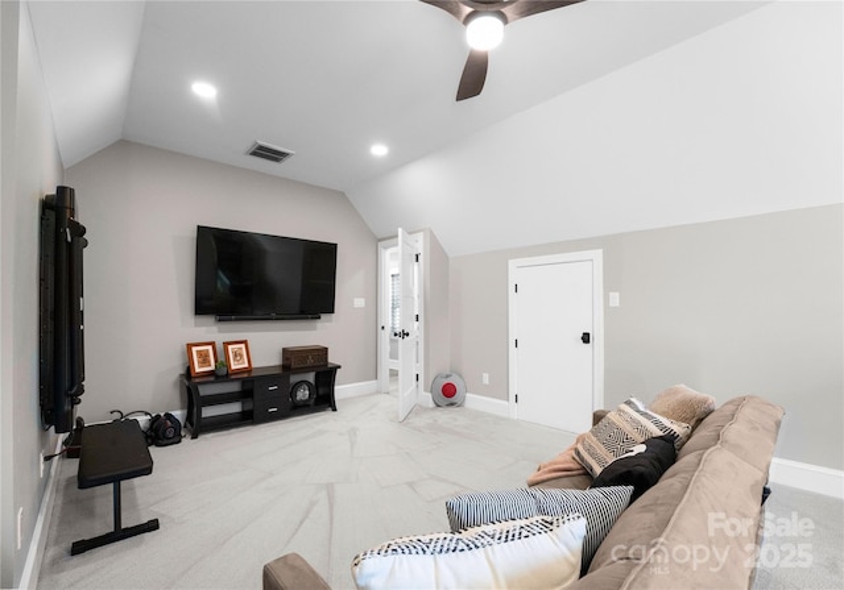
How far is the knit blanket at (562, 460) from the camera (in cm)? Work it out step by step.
Endpoints: (527, 480), (584, 436)
Actual size: about 35.3 cm
Size in the image = sqrt((584 - 527)^2 + (480 - 436)^2) = 72 px
Focal length: about 380 px
Depth = focal length * actual size / size in the image = 380 * 35.3 / 72 = 186.3 cm
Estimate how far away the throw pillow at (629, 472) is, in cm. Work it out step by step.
Endpoints: (604, 487), (671, 436)
Actual size: about 27.8 cm
Size in the image = sqrt((671 - 604)^2 + (487 - 436)^2) = 84 px
Depth = focal length * actual size / size in the image = 380 * 27.8 / 84 = 125.8 cm
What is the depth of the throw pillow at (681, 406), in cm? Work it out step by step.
Endpoints: (658, 392), (709, 414)
Actual size: about 25.8 cm
Size in the image = sqrt((709 - 658)^2 + (414 - 392)^2) = 56 px
Depth = focal length * actual size / size in the image = 380 * 25.8 / 56 = 175.1 cm
